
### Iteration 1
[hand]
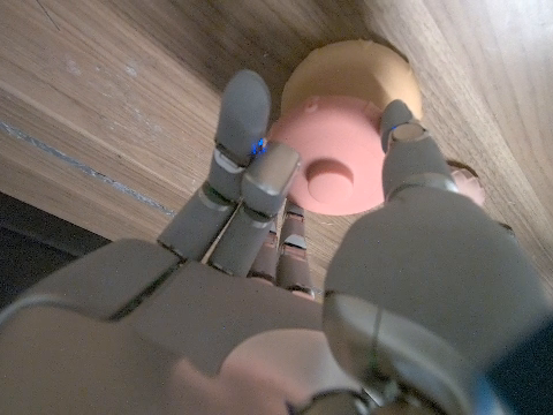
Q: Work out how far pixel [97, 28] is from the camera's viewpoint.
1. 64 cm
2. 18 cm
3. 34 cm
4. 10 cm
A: 2
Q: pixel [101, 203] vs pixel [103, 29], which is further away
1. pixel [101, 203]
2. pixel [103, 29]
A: 1
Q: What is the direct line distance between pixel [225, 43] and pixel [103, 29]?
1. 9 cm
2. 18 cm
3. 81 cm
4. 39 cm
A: 1

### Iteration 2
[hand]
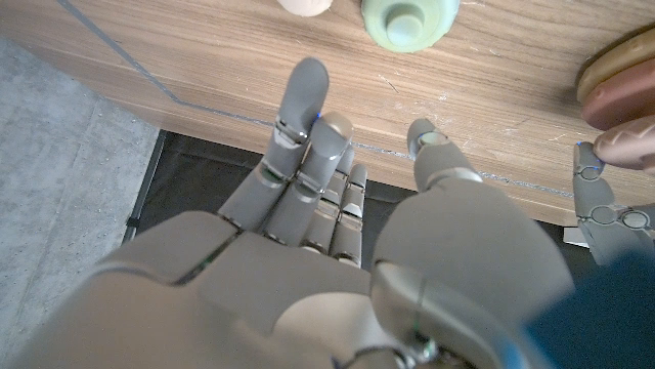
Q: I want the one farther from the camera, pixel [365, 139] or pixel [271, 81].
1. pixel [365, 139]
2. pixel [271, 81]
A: 1
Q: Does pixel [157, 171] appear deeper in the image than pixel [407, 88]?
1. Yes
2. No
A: 1
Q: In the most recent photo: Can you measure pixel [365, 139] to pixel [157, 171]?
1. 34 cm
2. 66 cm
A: 2
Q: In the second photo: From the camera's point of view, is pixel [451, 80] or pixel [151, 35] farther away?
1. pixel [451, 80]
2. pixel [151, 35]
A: 2
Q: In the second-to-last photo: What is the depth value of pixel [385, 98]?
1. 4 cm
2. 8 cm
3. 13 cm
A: 3
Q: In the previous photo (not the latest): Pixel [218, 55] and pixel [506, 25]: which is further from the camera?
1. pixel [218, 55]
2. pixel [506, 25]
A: 1
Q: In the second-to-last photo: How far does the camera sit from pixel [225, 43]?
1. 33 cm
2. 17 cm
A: 2
